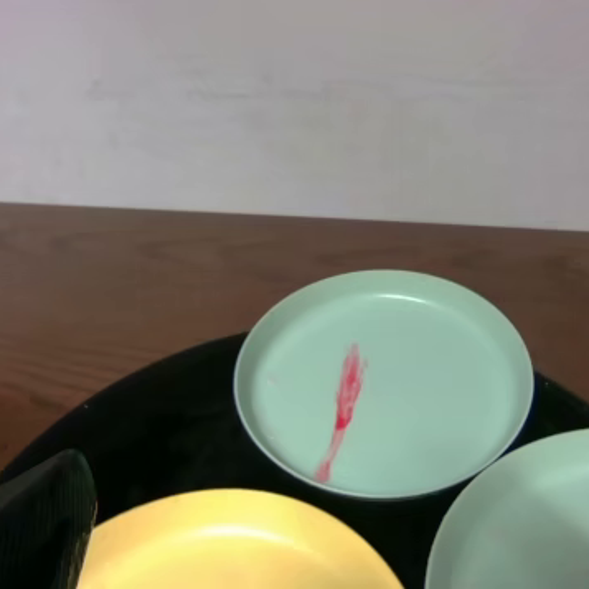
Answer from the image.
### width of the white round plate at (396, 334)? Roughly is fine.
about 0.18 m

### I want to know how far the white round plate at (396, 334) is from the yellow plate at (212, 538). Roughly is fine.
about 0.18 m

### How far back from the lens is the yellow plate at (212, 538)? Roughly is fine.
about 0.27 m

### Which is further into the scene, the black tray or the white round plate at (396, 334)?
the white round plate

